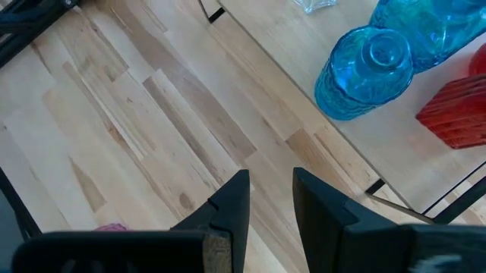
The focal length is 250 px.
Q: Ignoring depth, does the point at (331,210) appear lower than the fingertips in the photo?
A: yes
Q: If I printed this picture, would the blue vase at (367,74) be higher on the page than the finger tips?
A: yes
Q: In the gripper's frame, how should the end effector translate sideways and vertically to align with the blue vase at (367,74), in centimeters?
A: right by 7.2, up by 3.6
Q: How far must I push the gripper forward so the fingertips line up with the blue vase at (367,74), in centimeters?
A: 8.0
